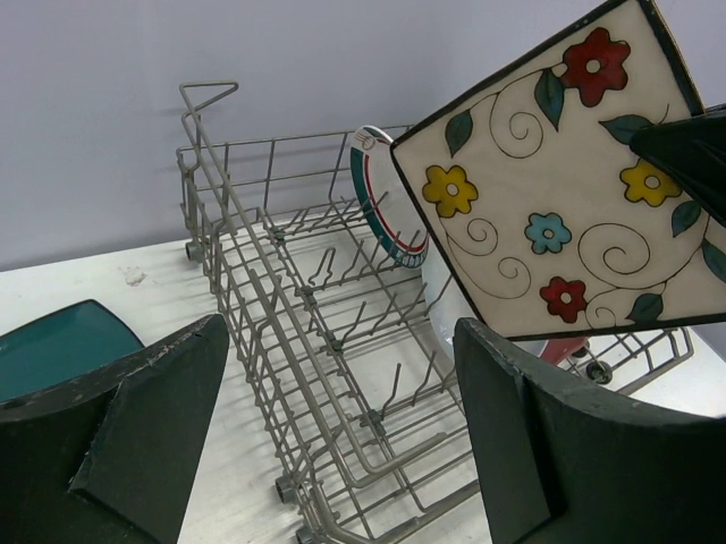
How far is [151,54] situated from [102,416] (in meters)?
0.466

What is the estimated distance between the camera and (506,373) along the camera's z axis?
9.6 centimetres

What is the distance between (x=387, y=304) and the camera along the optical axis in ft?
2.071

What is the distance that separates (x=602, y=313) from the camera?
33.6 centimetres

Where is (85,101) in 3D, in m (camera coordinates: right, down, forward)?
(-0.272, -0.177, 0.446)

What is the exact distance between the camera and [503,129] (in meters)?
0.313

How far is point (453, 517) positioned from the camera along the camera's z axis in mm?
487

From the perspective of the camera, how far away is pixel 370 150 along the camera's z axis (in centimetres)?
61.9

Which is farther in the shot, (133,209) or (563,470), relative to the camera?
(133,209)

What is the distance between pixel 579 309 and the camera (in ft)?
1.137

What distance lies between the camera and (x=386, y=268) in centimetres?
65.3

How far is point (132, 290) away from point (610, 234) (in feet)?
1.764

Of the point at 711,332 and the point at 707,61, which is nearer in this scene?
the point at 707,61

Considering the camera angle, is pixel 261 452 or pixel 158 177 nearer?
pixel 261 452

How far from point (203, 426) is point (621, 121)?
28.1 cm

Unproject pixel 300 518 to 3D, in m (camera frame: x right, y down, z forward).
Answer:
(-0.056, 0.248, 0.452)

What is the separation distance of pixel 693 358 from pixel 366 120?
657mm
